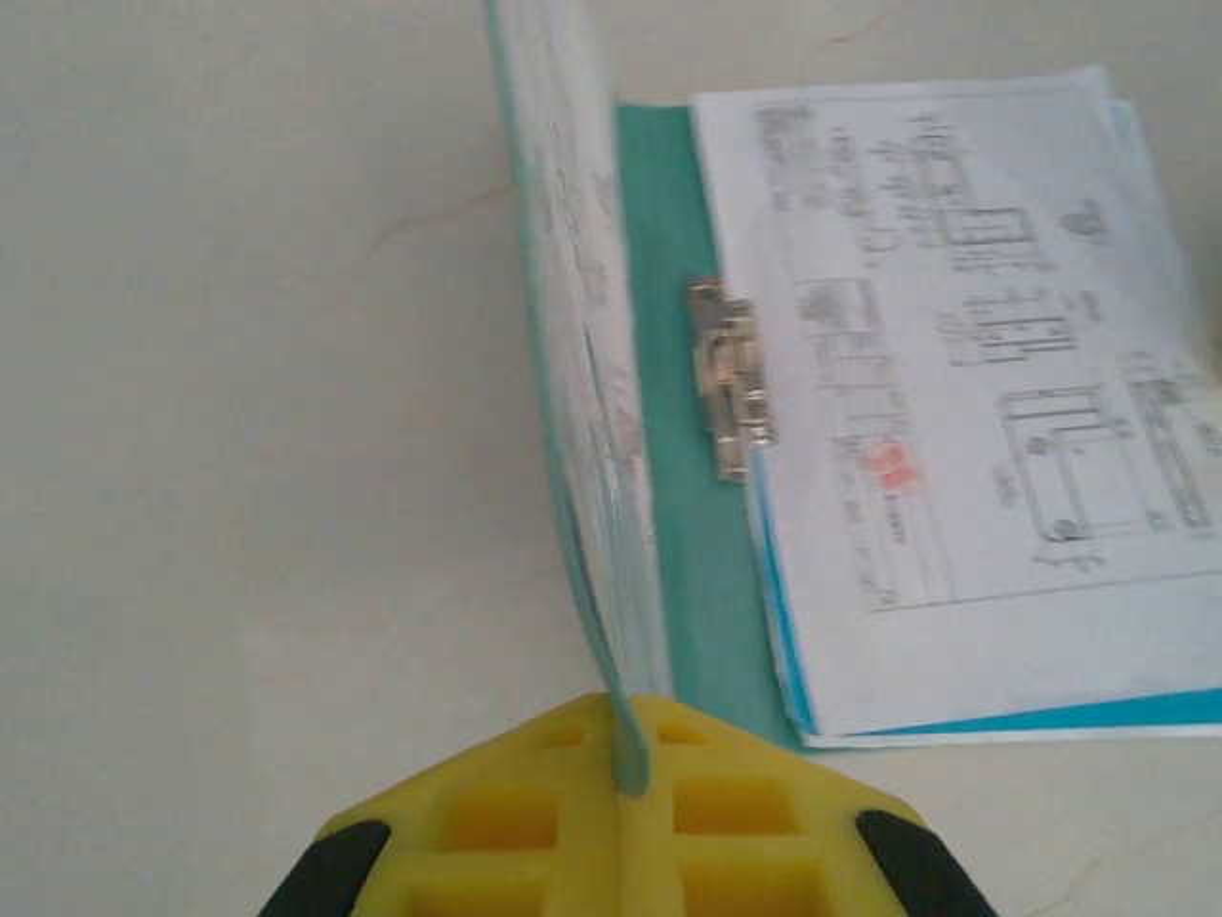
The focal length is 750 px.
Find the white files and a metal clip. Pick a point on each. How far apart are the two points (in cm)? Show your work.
White files: pixel (974, 383), depth ≈ 32.0 cm
Metal clip: pixel (728, 383), depth ≈ 31.9 cm
Gap across the image ≈ 10.6 cm
Depth gap = 32.0 - 31.9 = 0.1 cm
Total distance = √(gap across the image² + depth gap²) = √(10.6² + 0.1²) = 10.6 cm
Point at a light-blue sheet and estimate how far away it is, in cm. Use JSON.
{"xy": [1070, 717], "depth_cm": 27.1}
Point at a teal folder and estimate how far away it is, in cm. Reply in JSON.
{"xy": [673, 574], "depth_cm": 28.9}
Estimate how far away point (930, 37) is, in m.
0.397
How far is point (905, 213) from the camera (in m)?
0.353
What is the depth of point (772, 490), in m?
0.302
